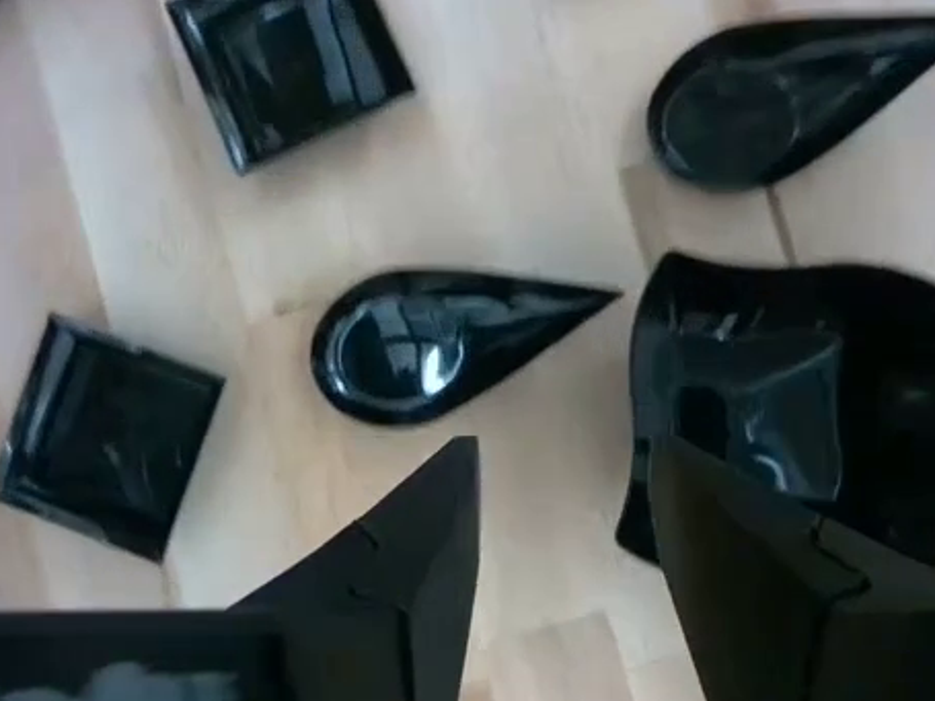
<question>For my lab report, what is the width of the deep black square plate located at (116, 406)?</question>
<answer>5.9 cm</answer>
